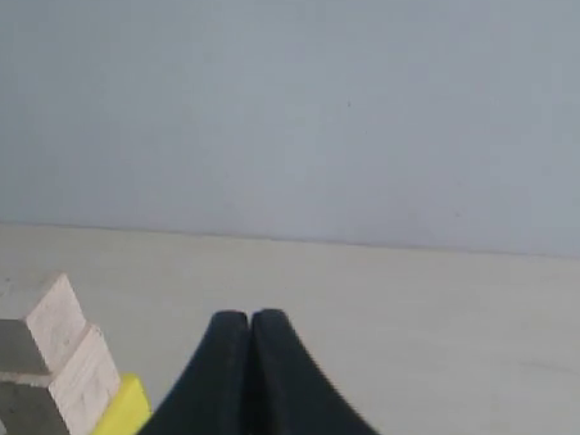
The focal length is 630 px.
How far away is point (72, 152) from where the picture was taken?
0.743 metres

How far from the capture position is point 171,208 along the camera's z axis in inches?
29.75

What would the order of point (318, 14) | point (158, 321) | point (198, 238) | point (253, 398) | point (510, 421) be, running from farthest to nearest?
1. point (198, 238)
2. point (158, 321)
3. point (318, 14)
4. point (510, 421)
5. point (253, 398)

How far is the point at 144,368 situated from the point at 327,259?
22.3cm

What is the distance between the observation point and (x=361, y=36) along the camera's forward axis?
55.6 centimetres

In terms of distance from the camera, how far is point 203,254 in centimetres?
73.0

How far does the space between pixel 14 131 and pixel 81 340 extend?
1.596 ft

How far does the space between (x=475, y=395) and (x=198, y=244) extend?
14.00 inches

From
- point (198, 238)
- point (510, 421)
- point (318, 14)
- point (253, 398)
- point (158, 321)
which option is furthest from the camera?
point (198, 238)

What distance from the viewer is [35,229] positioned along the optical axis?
830 mm

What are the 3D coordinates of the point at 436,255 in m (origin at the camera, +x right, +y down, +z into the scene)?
(0.150, 0.039, 0.669)

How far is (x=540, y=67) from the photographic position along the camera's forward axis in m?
0.531

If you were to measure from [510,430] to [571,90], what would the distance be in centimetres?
27.2

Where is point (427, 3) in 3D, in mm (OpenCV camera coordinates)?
(113, -176, 523)

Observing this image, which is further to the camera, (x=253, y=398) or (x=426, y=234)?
(x=426, y=234)

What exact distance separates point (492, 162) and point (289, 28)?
8.76 inches

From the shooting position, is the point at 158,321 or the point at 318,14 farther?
the point at 158,321

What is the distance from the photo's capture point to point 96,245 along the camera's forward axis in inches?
30.57

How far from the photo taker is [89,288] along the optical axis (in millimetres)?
708

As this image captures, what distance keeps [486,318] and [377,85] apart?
0.231m

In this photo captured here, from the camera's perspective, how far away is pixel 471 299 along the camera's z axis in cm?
61.0

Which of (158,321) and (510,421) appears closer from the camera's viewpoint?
(510,421)

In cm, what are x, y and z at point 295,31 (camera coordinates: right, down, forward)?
(0.5, -16.9, 56.9)
